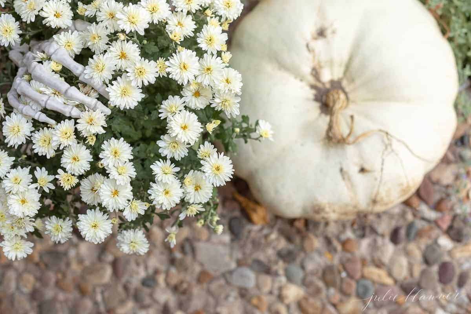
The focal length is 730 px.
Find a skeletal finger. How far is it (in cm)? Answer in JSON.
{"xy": [64, 87], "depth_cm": 74.8}
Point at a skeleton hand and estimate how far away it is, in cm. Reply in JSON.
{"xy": [51, 81], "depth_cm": 75.0}
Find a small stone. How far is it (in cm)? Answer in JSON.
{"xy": [377, 275], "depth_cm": 114.3}
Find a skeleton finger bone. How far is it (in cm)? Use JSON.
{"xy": [44, 99], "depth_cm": 75.0}
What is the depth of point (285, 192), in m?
0.996
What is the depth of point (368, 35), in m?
0.962
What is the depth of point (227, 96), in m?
0.768
